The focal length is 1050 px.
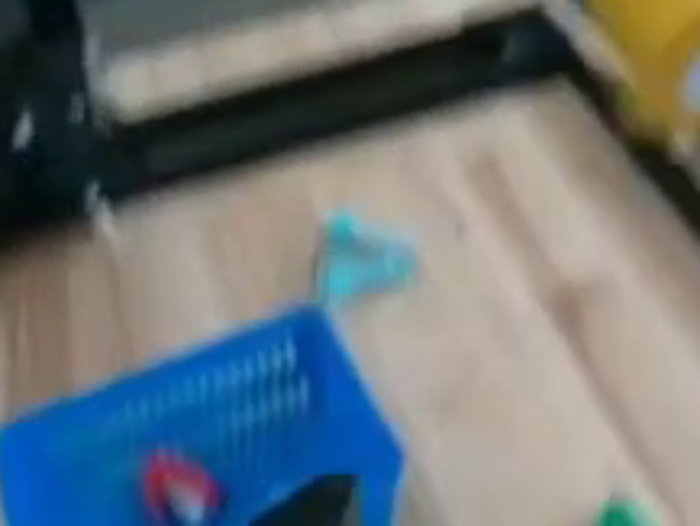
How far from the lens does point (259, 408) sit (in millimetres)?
507

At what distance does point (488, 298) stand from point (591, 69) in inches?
8.48

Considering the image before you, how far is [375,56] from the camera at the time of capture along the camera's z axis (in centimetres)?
74.9

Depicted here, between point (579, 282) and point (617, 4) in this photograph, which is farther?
point (579, 282)

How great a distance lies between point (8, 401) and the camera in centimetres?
57.2

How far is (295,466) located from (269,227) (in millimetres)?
187

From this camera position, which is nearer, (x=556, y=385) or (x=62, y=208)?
(x=556, y=385)

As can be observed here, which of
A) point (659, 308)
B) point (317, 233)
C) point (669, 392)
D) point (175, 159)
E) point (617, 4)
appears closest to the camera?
point (617, 4)

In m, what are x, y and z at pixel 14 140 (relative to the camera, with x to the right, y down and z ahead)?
(-0.195, -0.071, 0.661)

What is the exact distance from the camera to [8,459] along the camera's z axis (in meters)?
0.46

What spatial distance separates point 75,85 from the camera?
716 millimetres

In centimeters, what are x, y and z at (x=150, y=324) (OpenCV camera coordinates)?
(-10.7, 3.5, 59.6)

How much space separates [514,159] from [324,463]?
0.822 ft

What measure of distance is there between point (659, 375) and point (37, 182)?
0.39 meters

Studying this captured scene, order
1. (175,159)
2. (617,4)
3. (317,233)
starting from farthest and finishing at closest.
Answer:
(175,159) → (317,233) → (617,4)

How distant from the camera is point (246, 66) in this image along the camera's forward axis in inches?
30.64

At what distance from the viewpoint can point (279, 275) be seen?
0.61m

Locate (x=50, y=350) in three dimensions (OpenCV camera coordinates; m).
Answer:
(-0.160, 0.049, 0.595)

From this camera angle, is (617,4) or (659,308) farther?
(659,308)

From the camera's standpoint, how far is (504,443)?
0.48 meters

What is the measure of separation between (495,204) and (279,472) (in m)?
0.22

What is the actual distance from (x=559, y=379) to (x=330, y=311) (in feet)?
0.45

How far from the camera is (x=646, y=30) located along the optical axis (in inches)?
6.76
